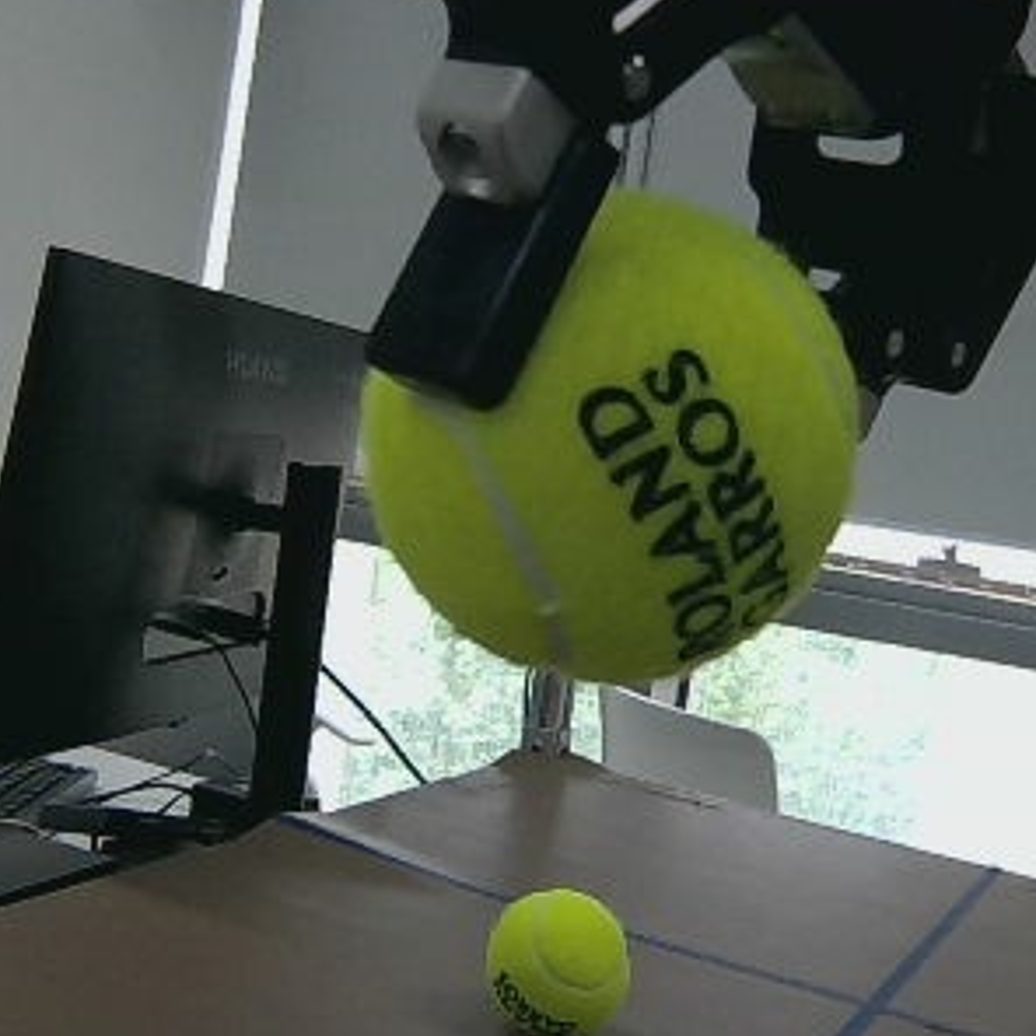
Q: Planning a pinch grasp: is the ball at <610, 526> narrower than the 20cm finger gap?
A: Yep
